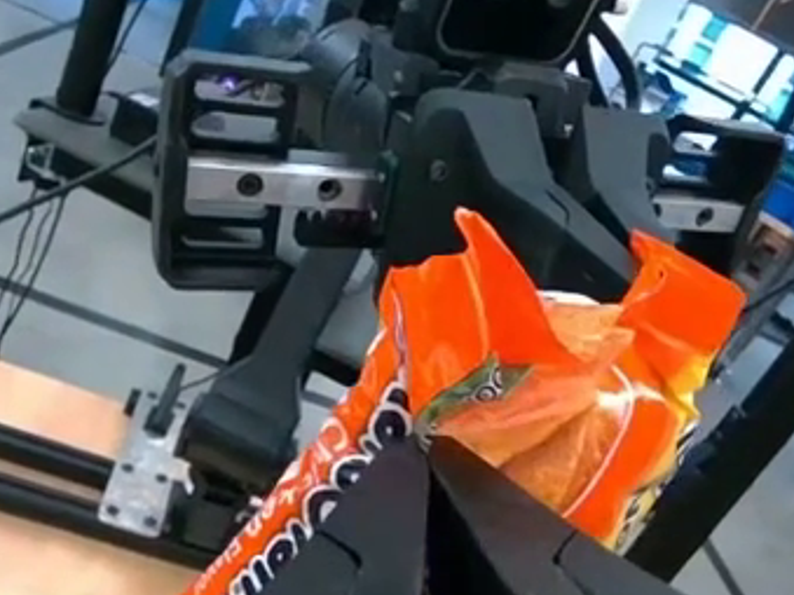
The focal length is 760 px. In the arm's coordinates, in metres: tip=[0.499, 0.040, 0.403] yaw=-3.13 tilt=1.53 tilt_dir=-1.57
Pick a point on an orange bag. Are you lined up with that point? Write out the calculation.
Orange bag: at (528, 406)
Where the gripper would land if lowered straight down: (413, 461)
Gap right in the image ~ 0.010 m
Gap up in the image ~ -0.002 m
Image right, in the arm's axes = (cos(yaw), sin(yaw)) = (cos(-3.13), sin(-3.13)) = (-1.000, -0.012)
Image up, in the arm's axes = (-sin(yaw), cos(yaw)) = (0.012, -1.000)
Move = gap right * image right + gap up * image up = 0.010 * (-1.000, -0.012) + (-0.002) * (0.012, -1.000) = (-0.010, 0.002) m
Target = tip + move = (0.499, 0.040) + (-0.010, 0.002) = (0.489, 0.042) m
Length of the move = sqrt((-0.010)**2 + 0.002**2) = 0.010 m
Lined up (within 0.02 m)? 0.010 < 0.02, so yes
